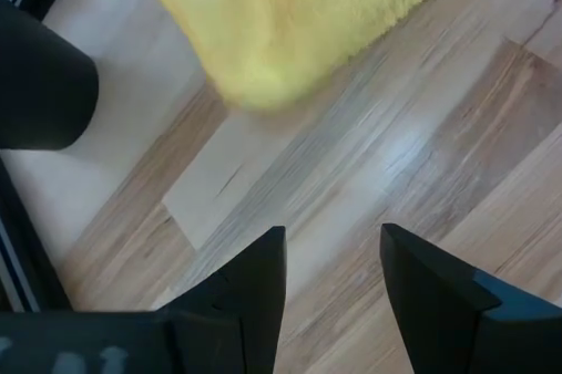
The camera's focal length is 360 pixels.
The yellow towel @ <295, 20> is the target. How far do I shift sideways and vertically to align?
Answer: 0.012 m to the left; 0.069 m up
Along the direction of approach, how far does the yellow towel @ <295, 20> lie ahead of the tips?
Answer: ~0.101 m
